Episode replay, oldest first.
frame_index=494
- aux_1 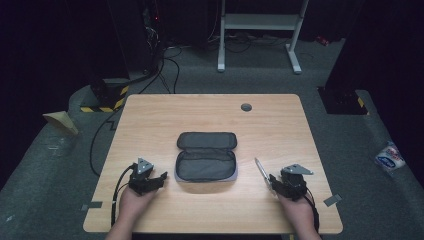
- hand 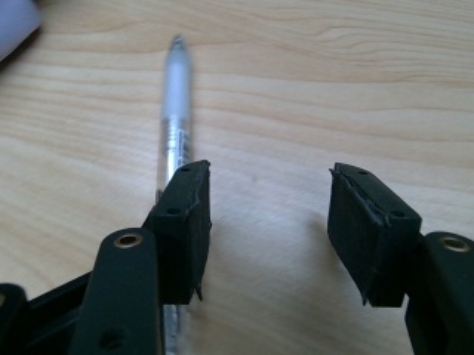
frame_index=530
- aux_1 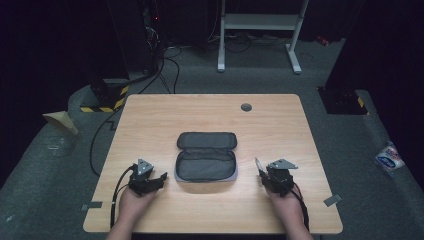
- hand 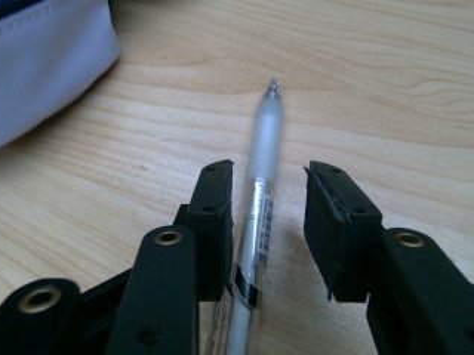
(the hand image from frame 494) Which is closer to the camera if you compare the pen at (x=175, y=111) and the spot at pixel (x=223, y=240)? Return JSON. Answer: {"value": "spot at pixel (x=223, y=240)"}
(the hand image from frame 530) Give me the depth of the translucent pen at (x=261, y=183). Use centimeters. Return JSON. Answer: {"value_cm": 10.8}
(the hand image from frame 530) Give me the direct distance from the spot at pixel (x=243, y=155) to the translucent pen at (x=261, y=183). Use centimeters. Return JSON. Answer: {"value_cm": 2.2}
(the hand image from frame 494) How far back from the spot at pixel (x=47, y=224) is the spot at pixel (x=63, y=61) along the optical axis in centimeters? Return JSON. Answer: {"value_cm": 3.9}
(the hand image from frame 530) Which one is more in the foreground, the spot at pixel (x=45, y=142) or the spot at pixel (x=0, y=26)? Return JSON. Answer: {"value": "spot at pixel (x=0, y=26)"}
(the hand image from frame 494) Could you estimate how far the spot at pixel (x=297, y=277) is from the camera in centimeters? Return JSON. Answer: {"value_cm": 10.5}
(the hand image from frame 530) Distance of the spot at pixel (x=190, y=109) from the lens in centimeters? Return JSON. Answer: {"value_cm": 14.4}
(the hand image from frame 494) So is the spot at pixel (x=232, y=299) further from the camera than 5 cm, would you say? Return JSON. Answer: {"value": true}
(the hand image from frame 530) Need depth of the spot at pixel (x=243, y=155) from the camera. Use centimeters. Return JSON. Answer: {"value_cm": 12.5}
